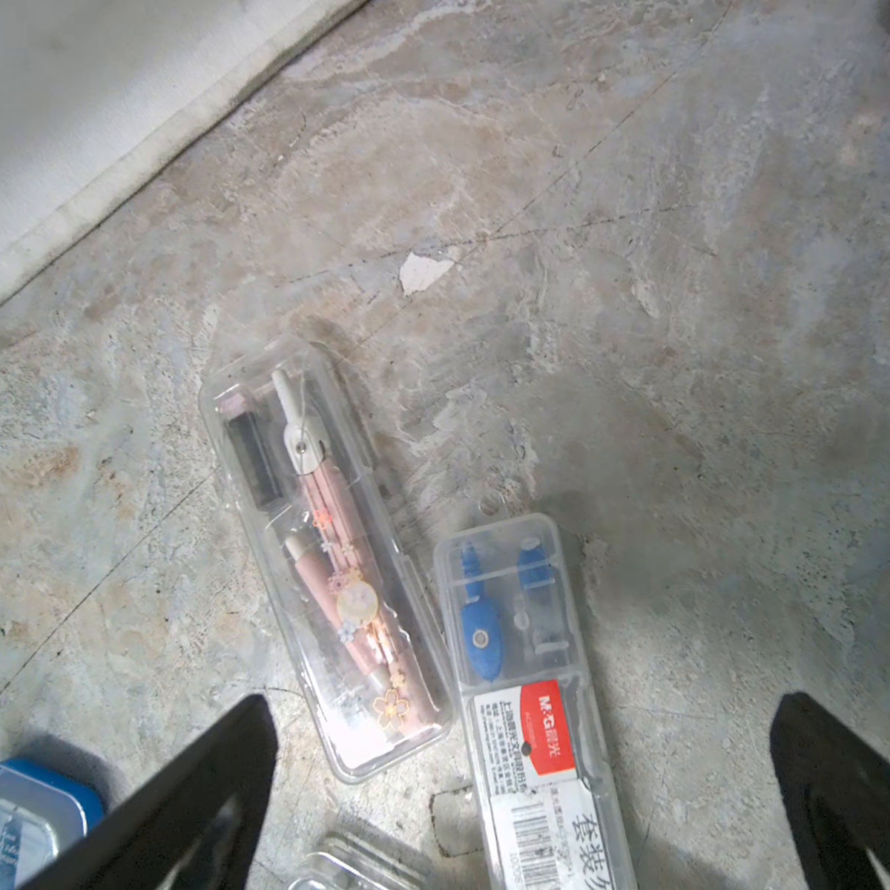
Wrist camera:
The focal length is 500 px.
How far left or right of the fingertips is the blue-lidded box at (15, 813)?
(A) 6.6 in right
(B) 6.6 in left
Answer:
B
